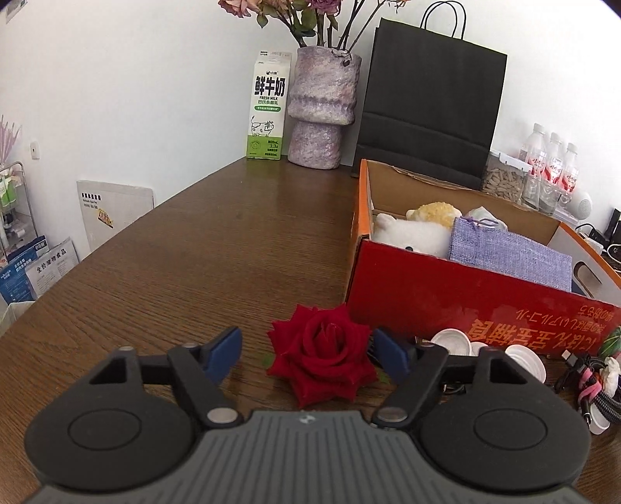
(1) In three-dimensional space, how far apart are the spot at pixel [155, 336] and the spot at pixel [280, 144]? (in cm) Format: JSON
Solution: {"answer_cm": 49.3}
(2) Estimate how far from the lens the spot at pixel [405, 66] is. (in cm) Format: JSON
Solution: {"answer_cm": 42.0}
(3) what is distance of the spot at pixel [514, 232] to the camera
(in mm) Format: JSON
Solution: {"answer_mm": 347}
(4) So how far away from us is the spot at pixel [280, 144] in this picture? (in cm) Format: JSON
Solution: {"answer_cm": 56.5}
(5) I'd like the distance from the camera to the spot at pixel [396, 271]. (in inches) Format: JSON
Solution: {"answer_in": 6.3}
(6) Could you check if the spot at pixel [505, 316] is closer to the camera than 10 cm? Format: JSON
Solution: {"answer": false}
